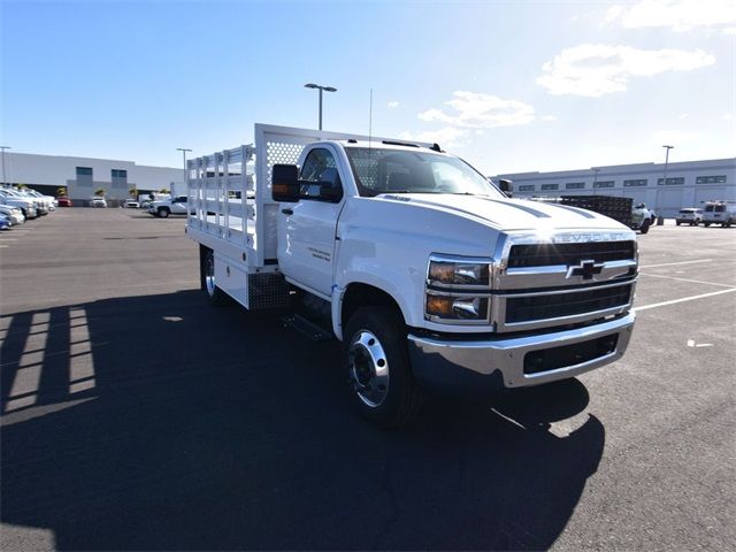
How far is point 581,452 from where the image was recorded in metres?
3.45

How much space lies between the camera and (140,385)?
4.46 meters

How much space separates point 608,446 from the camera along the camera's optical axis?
3537 mm

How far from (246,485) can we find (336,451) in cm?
67

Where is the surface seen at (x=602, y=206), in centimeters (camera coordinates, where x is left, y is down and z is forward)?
(-1293, -385, 2703)

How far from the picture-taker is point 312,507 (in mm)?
2773

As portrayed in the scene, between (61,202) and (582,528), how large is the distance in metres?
80.0

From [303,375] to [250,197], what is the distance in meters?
2.23

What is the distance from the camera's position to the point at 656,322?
23.9 feet

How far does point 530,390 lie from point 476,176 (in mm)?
2204

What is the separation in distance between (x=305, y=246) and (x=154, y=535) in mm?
2789

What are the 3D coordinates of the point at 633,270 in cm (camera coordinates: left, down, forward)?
(-204, -4, 376)

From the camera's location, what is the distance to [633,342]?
20.4 ft

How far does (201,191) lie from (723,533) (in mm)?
7270

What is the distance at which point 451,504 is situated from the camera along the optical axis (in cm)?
285

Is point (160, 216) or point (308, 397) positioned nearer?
point (308, 397)

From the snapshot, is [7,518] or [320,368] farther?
[320,368]

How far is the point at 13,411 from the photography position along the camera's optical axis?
388 cm

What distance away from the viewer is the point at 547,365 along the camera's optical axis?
3.23 m

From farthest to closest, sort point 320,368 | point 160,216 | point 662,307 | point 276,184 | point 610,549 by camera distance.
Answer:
1. point 160,216
2. point 662,307
3. point 320,368
4. point 276,184
5. point 610,549

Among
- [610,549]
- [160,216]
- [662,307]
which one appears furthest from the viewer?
[160,216]

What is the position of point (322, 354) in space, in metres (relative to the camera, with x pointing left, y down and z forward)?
(0.51, 0.88, 5.49)

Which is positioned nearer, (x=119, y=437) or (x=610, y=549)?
(x=610, y=549)
